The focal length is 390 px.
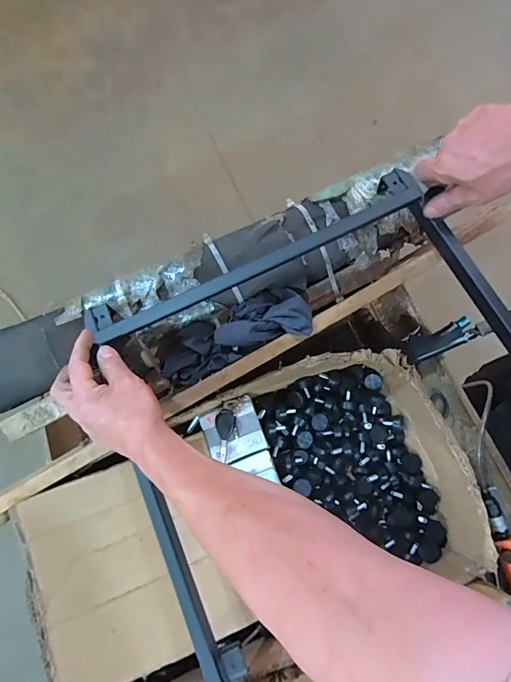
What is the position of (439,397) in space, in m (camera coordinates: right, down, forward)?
(0.340, 0.103, 0.720)

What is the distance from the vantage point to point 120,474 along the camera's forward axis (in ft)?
1.738

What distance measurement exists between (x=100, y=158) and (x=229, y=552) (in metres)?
1.897

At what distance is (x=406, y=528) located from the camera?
1.953ft

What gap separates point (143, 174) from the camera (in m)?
1.767

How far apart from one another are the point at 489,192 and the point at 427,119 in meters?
1.734

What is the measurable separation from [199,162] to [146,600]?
1695 mm

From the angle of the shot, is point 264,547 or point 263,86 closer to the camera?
point 264,547

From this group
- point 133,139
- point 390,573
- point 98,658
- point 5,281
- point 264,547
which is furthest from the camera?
point 133,139

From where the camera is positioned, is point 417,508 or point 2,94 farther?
point 2,94

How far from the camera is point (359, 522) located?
1.965ft

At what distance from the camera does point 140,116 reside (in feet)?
5.865

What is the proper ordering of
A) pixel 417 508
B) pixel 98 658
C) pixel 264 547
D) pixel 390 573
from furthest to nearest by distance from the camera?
1. pixel 417 508
2. pixel 98 658
3. pixel 264 547
4. pixel 390 573

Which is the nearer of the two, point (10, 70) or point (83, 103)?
point (83, 103)

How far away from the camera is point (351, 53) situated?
1.742 meters

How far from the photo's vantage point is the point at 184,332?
0.554 meters

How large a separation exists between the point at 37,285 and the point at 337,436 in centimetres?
148.1

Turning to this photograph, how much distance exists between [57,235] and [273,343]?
153.4cm

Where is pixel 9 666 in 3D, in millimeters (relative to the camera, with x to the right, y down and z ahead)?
(-777, 1025, 1228)

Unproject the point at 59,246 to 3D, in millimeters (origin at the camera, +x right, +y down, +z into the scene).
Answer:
(-854, -410, 1698)

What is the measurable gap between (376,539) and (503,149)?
531 mm

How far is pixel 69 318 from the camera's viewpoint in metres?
0.545

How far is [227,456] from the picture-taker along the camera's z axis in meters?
0.556
